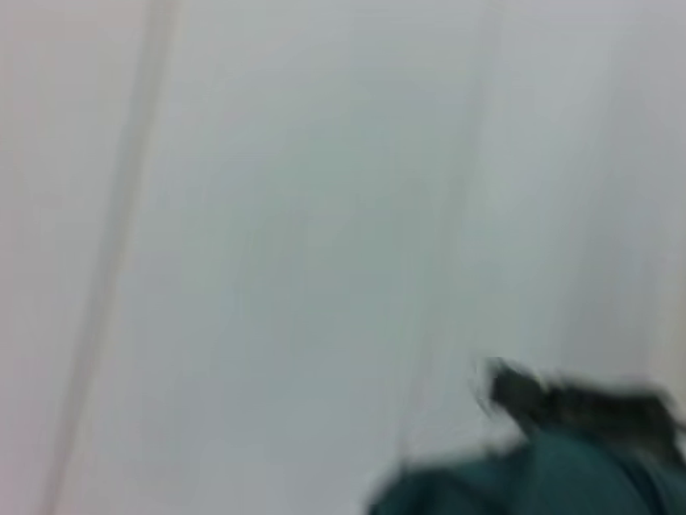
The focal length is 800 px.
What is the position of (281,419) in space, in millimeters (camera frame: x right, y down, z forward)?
(-50, 131, 645)

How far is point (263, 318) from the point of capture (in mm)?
614

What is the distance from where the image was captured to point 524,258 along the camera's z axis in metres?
0.942

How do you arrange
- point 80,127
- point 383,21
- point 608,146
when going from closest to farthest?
1. point 80,127
2. point 383,21
3. point 608,146

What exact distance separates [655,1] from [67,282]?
95.8cm

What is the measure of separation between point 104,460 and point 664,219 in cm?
102.9

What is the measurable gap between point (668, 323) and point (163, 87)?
1110 millimetres

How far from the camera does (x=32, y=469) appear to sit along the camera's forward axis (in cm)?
47.8

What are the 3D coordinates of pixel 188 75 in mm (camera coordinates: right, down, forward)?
(-102, -120, 534)

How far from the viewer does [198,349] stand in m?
0.567

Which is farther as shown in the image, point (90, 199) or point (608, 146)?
point (608, 146)

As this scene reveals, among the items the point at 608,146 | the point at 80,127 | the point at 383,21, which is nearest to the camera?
the point at 80,127

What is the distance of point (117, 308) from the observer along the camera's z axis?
51.1 centimetres

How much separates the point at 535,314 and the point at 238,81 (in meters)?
0.553

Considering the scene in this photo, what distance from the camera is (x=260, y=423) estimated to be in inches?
24.64

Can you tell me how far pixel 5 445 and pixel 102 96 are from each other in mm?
212

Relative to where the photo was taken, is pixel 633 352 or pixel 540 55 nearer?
pixel 540 55

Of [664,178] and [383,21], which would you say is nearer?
[383,21]

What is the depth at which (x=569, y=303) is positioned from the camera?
105.6 cm

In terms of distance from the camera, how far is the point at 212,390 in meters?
0.582

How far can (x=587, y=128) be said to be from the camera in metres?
1.022

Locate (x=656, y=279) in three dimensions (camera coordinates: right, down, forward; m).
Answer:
(0.503, 0.036, 1.298)

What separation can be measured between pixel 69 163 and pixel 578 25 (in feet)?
2.283
